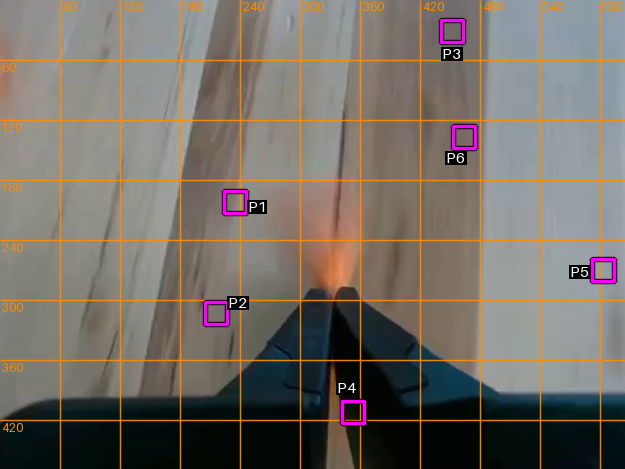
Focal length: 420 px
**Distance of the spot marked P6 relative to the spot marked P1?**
Estimated: 72 mm.

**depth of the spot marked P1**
The depth is 120 mm.

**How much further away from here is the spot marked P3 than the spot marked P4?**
Roughly 57 mm farther from the camera.

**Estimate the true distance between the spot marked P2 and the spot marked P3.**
~115 mm

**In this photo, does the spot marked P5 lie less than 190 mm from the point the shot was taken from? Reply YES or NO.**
YES.

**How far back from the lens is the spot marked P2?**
Its depth is about 113 mm.

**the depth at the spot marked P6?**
That's 130 mm.

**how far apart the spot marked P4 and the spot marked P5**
Looks like 91 mm.

